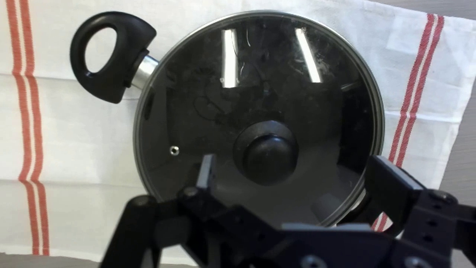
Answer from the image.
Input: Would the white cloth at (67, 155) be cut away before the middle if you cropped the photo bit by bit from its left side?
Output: yes
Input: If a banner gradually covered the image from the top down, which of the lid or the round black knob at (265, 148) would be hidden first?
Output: the lid
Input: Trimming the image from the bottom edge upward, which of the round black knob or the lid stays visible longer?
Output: the lid
